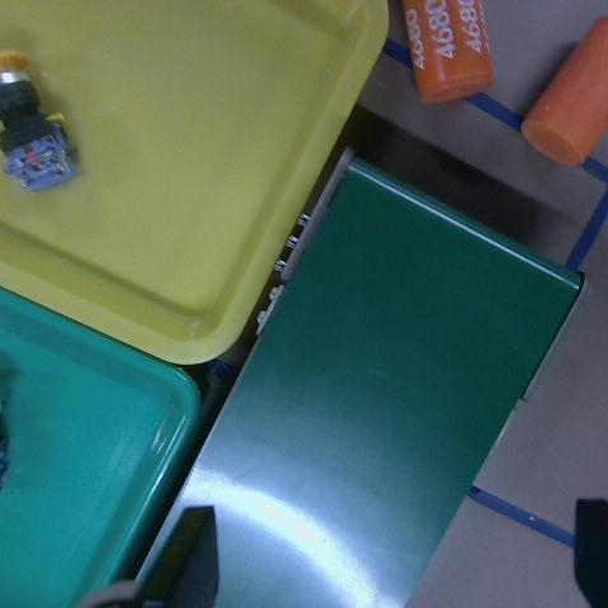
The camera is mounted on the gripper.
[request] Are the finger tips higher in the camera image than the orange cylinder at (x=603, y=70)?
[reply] no
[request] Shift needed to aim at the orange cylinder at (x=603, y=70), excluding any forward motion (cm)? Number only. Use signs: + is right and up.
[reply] 13.9, 17.4
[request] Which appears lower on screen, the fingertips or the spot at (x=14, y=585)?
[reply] the spot at (x=14, y=585)
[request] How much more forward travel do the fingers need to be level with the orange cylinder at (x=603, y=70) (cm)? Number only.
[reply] 20.9
